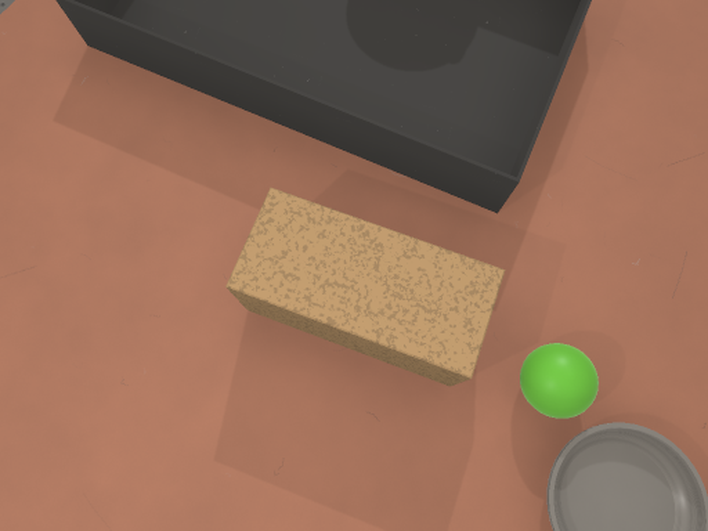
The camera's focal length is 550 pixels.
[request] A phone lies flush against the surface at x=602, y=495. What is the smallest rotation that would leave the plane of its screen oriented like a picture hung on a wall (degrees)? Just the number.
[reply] 90
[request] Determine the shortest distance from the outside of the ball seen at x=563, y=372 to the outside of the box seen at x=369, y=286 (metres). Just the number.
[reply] 0.031
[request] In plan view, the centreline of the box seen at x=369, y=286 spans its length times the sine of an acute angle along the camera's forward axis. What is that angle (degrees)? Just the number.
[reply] 21
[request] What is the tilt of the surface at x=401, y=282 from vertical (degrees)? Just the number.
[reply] 90
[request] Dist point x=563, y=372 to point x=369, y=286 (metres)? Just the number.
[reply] 0.108
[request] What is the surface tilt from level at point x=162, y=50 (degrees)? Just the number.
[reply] 90
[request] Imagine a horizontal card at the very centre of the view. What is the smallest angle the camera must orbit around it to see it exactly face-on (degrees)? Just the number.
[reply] 16
